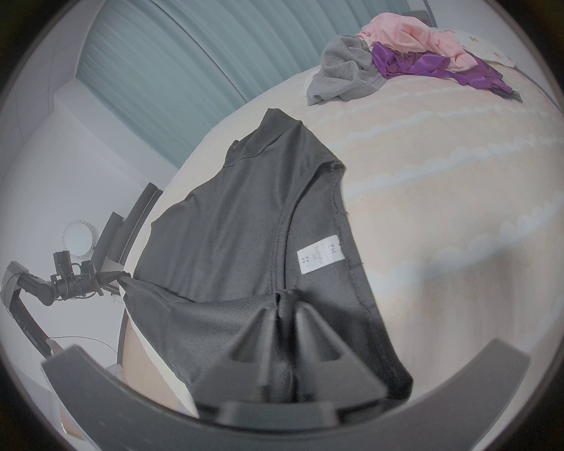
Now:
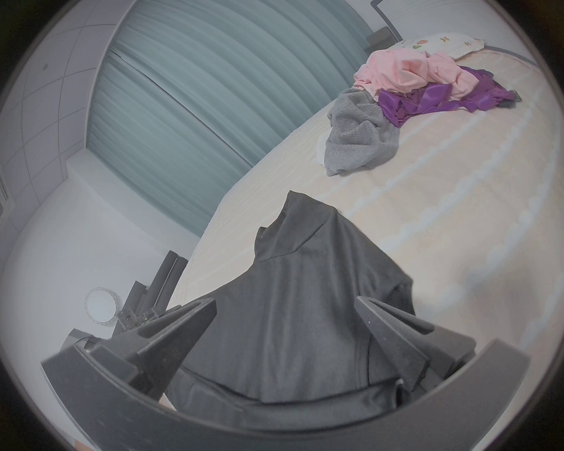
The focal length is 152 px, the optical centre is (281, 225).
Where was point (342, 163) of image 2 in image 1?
[319, 91]
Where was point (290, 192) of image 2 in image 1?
[268, 109]
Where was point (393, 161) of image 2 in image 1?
[367, 97]
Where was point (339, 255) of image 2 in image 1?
[290, 149]
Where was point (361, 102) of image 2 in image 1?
[353, 46]
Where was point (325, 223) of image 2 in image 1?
[288, 129]
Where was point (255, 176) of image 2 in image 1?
[246, 109]
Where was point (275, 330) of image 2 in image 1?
[223, 211]
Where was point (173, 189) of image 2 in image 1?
[161, 117]
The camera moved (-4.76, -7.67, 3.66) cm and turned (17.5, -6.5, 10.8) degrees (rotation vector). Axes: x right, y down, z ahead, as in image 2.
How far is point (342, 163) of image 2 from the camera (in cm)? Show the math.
Same point in image 1: (319, 91)
Lens distortion: too large to triangulate
Depth ≈ 24.3 cm
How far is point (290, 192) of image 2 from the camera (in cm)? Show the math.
Same point in image 1: (268, 109)
Lens distortion: too large to triangulate
Depth ≈ 29.7 cm
